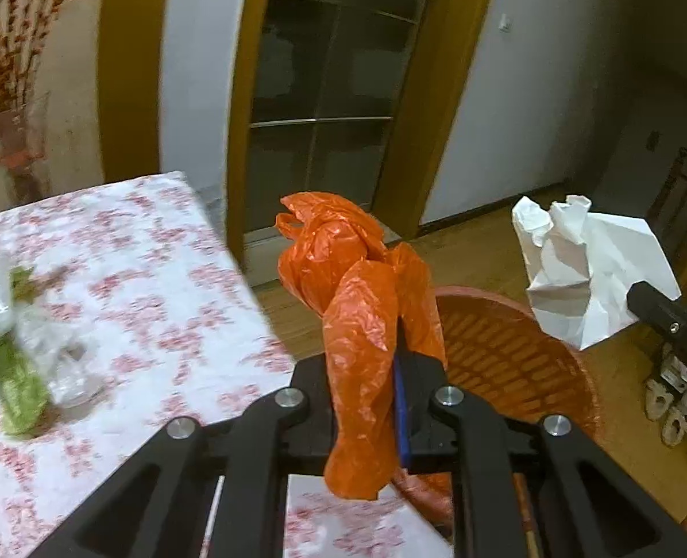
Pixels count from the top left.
Pick the nearer of the crumpled orange plastic bag near x=365, y=306 and the table near x=153, y=283. Answer in JSON. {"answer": "crumpled orange plastic bag"}
Which of these two is further from the camera: point x=139, y=395, point x=493, y=314? Answer in JSON. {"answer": "point x=493, y=314"}
How long would a straight line from the table near x=153, y=283 to the crumpled orange plastic bag near x=365, y=306 be in cm? Answer in JSON. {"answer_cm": 29.1}
How far would I have to move to get from point x=385, y=140 to the orange trash basket near x=514, y=363 in a straight line in cm? Answer in JSON. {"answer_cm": 149.6}
Distance of the orange trash basket near x=514, y=363 from the lens in cm? Answer in JSON. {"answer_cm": 41.6}
What's the range from the camera to point x=601, y=66 in cm? Answer in JSON. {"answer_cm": 211.5}
